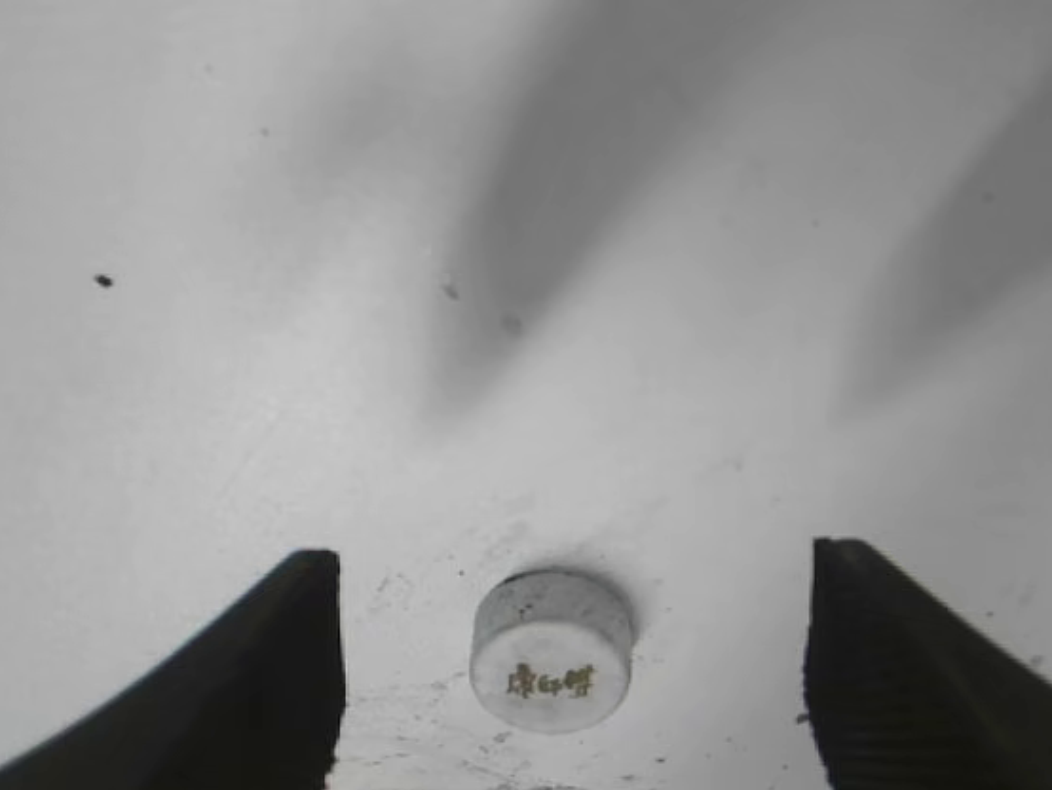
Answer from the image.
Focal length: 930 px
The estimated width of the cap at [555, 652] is 29 millimetres.
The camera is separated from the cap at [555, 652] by 163 millimetres.
